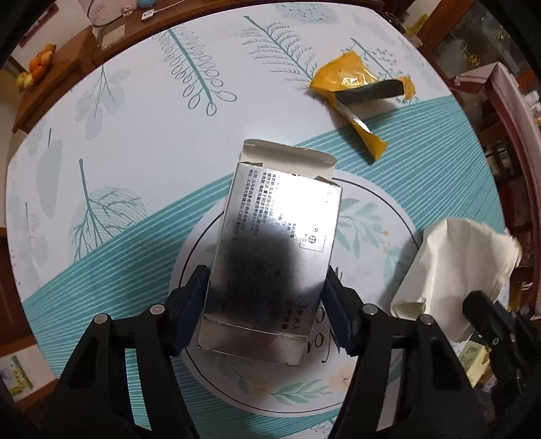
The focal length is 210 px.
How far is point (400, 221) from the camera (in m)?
0.14
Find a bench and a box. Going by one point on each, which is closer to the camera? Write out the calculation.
Bench: at (142, 135), depth ≈ 13.3 cm
Box: at (273, 249), depth ≈ 10.7 cm
Depths: 10.7 < 13.3
Closer to the camera: box
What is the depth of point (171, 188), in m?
0.13
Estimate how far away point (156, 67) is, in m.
0.14
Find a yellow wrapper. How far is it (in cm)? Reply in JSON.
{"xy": [355, 80], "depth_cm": 13.4}
